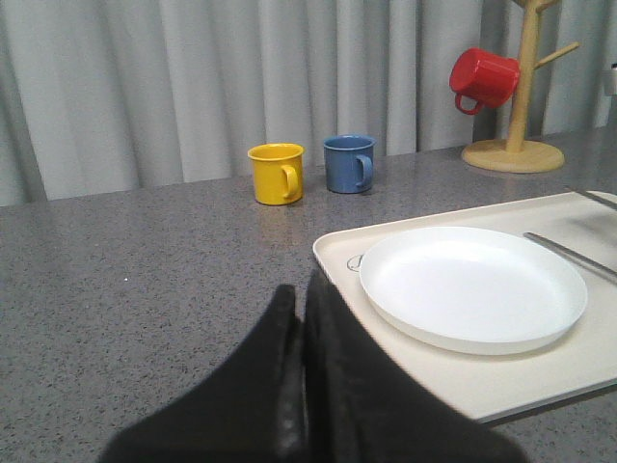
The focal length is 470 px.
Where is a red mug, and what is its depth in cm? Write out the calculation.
Pixel: (481, 80)
Opposite edges: (451, 74), (513, 93)
Apparent size = sqrt((513 - 451)^2 + (93 - 74)^2) = 65 px
Real size: about 9.5 cm
Depth = focal length * real size / apparent size = 470 * 9.5 / 65 = 68.7 cm
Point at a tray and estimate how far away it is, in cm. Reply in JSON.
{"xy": [464, 387], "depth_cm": 31.7}
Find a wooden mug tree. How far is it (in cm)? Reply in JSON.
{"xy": [517, 125], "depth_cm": 74.4}
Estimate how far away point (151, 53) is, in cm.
68.5
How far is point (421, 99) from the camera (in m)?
0.824
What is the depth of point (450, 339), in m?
0.340
